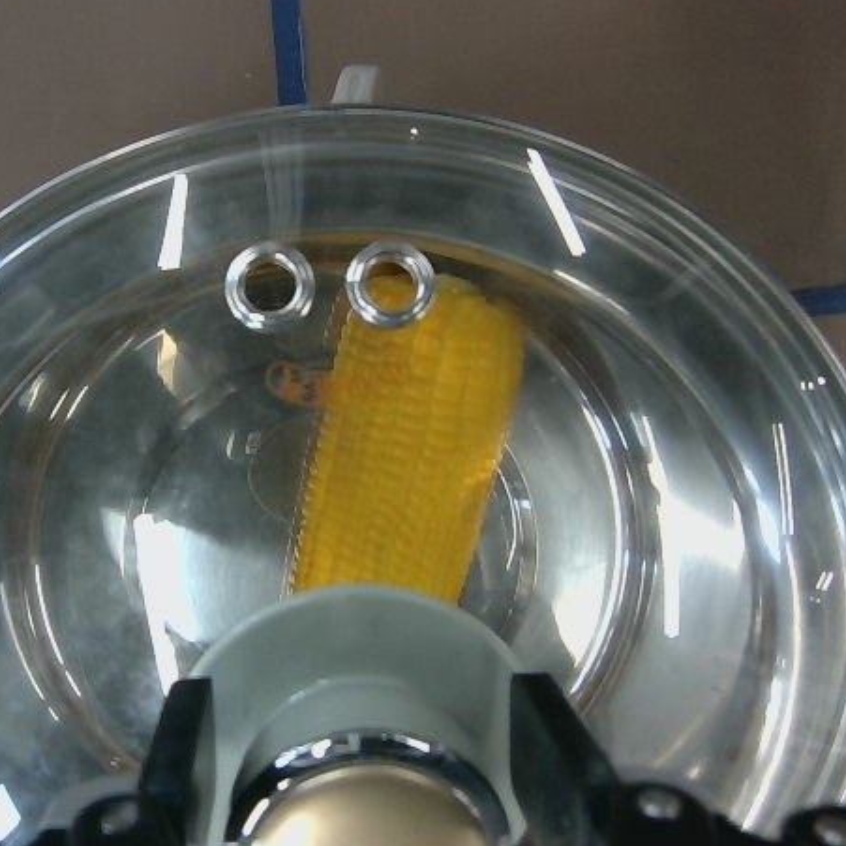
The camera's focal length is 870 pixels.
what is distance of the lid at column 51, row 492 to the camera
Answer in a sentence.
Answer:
Seen from the camera, the lid at column 51, row 492 lies at a depth of 0.255 meters.
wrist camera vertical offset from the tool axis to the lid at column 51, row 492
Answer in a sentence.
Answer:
In the gripper frame, the vertical correction needed to align with the lid at column 51, row 492 is 0.022 meters up.
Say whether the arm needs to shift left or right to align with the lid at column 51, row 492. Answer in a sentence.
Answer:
With the gripper as reference, the lid at column 51, row 492 sits to the left.
